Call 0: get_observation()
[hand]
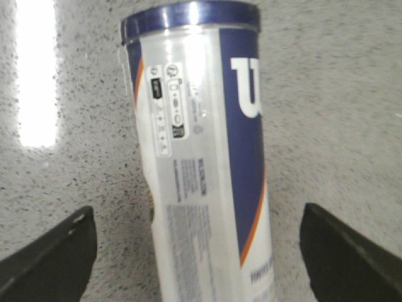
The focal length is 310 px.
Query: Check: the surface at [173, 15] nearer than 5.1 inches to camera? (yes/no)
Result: yes
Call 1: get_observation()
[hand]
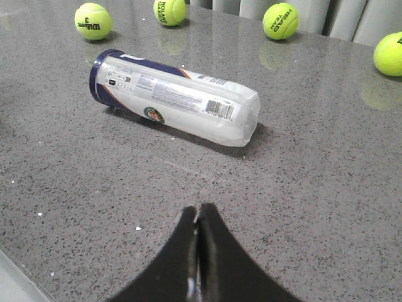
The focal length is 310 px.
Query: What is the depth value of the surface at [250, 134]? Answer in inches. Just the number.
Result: 14.5
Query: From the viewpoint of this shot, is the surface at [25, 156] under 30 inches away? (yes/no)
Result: yes
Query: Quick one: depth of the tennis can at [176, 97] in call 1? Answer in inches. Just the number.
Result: 14.2
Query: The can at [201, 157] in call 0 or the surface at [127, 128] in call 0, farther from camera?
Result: surface at [127, 128] in call 0
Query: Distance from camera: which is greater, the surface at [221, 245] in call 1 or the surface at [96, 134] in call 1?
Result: surface at [96, 134] in call 1
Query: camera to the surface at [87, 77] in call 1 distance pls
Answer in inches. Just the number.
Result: 20.0
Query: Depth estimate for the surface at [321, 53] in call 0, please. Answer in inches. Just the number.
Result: 9.7
